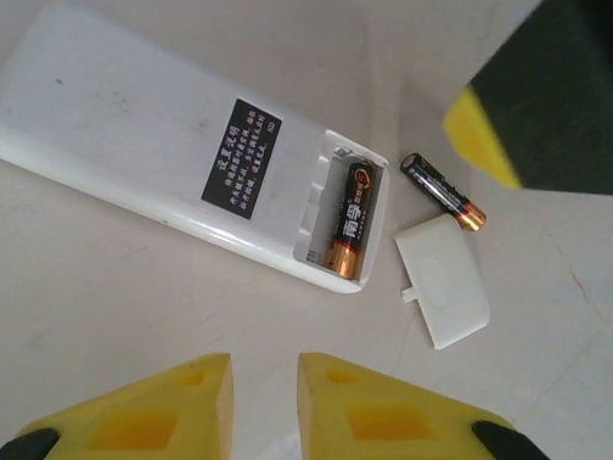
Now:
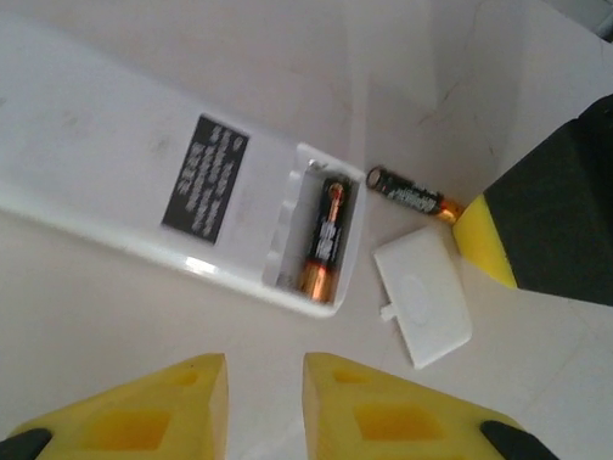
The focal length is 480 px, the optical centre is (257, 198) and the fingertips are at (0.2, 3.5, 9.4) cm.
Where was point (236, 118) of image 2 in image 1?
[270, 104]
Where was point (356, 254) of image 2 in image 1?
[380, 237]
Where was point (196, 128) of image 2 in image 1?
[233, 111]
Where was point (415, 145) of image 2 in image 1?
[433, 138]
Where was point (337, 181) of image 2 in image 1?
[362, 166]
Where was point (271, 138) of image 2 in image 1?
[302, 123]
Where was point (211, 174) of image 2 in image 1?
[246, 154]
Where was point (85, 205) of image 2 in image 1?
[132, 177]
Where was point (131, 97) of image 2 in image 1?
[174, 81]
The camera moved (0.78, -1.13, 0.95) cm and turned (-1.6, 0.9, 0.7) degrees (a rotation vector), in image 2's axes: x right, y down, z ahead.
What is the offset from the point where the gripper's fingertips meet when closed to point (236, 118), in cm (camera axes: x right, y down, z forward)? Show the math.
Match in image 1: (270, 104)
Lens distortion: small
With the camera's turn undone = (270, 104) rotated by (1.6, -0.9, -0.7) degrees = (261, 90)
Parallax in y = 90 - 118 = -28 px
Pixels from centre = 90 - 198 = -108 px
Depth = (focal length × move down - pixels from centre × move ahead) / parallax = (480 × (-1.13) - (-108) × 0.95) / (-28) = (-542.4 - (-102.6)) / (-28) = -439.8 / (-28) = 15.7 cm
Right of the camera = (x - centre x) × depth / focal length = (236 - 257) × 15.7 / 480 = -0.7 cm
Down from the camera = (y - centre y) × depth / focal length = (118 - 198) × 15.7 / 480 = -2.6 cm
Offset = (right, down, depth) - fingertips = (-0.7, -2.6, 15.7) - (0.2, 3.5, 9.4) = (-0.9, -6.1, 6.3) cm
Would closing now pinch that exact spot? no
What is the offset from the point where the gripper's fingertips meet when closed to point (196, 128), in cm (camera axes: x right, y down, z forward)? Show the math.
Match in image 1: (233, 111)
Lens distortion: small
With the camera's turn undone = (233, 111) rotated by (1.6, -0.9, -0.7) degrees = (224, 97)
Parallax in y = 97 - 128 = -31 px
Pixels from centre = 97 - 198 = -101 px
Depth = (focal length × move down - pixels from centre × move ahead) / parallax = (480 × (-1.13) - (-101) × 0.95) / (-31) = (-542.4 - (-95.95)) / (-31) = -446.45 / (-31) = 14.4 cm
Right of the camera = (x - centre x) × depth / focal length = (196 - 257) × 14.4 / 480 = -1.8 cm
Down from the camera = (y - centre y) × depth / focal length = (128 - 198) × 14.4 / 480 = -2.1 cm
Offset = (right, down, depth) - fingertips = (-1.8, -2.1, 14.4) - (0.2, 3.5, 9.4) = (-2.0, -5.6, 5.0) cm
Would closing now pinch that exact spot? no
